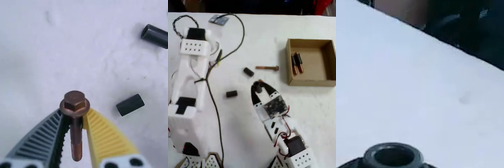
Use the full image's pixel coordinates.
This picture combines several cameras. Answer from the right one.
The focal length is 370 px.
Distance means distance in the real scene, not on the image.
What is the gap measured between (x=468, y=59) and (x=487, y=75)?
0.039 metres

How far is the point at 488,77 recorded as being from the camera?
18.15 inches

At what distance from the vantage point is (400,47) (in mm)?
469

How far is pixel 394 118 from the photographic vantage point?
347 millimetres

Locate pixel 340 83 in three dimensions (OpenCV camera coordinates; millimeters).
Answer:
(-79, 0, 373)

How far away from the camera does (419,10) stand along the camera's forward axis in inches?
69.91

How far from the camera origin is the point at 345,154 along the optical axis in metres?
0.293

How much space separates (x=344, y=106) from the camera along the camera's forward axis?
344 millimetres

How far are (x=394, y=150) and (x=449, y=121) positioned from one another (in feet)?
0.760

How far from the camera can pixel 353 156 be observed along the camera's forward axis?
293 mm

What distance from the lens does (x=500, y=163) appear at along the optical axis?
1.090 feet

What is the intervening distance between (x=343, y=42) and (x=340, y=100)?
0.373 ft

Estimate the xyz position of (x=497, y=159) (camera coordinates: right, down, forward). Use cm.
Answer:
(7.0, 6.8, 33.6)

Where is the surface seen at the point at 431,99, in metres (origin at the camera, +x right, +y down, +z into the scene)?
(0.012, 0.016, 0.390)

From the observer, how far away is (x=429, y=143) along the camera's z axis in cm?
33.1

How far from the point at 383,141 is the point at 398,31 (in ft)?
0.726
